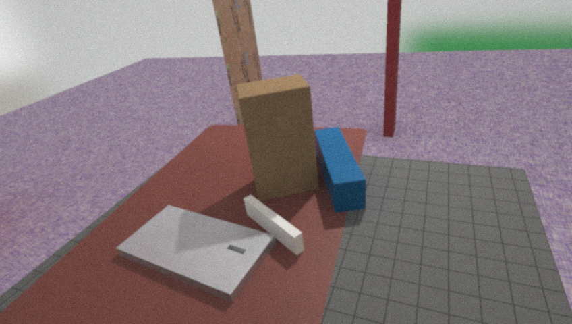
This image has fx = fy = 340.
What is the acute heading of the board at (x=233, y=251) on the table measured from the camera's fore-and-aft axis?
Around 58°

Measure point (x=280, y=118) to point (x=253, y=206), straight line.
Around 4.1 inches

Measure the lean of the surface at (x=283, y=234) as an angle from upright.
Around 1°

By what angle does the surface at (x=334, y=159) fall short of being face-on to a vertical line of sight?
Around 0°

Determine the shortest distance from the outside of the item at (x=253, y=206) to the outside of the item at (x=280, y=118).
Around 0.7 inches

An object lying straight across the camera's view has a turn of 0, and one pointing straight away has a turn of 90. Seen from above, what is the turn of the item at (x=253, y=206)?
Around 51°

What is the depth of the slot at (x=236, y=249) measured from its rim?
Around 0.2 inches

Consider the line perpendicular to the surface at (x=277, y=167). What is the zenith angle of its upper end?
Around 90°

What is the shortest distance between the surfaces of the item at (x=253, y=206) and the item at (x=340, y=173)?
Around 2.5 inches

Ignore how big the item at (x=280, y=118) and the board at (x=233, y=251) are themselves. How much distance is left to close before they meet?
Around 2.2 inches

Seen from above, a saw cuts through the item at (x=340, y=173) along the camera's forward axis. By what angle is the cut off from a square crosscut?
Around 86°

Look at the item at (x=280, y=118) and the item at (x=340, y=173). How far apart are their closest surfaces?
Around 0.4 inches

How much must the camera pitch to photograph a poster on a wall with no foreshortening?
Around 30°

